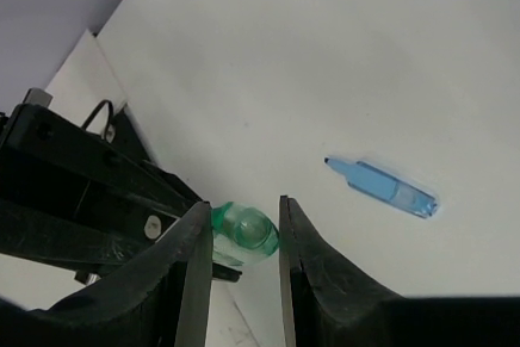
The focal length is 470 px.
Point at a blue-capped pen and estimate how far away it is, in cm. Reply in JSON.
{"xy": [365, 179], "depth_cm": 43.7}
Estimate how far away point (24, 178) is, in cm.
22.0
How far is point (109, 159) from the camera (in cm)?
22.9
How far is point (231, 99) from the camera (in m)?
0.561
